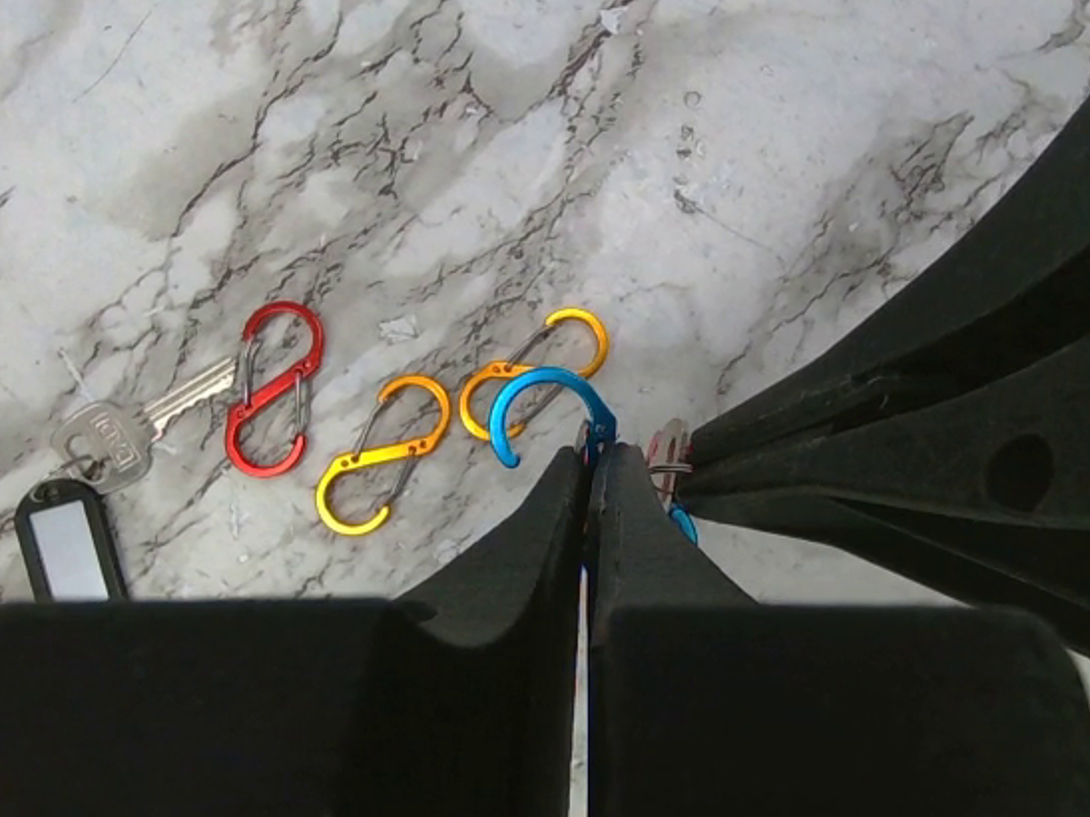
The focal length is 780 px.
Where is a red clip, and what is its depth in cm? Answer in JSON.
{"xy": [256, 401], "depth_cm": 22.3}
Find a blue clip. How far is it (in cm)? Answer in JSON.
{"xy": [600, 425], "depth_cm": 14.7}
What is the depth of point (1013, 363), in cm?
9.4
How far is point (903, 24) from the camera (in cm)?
27.4
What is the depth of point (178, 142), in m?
0.230
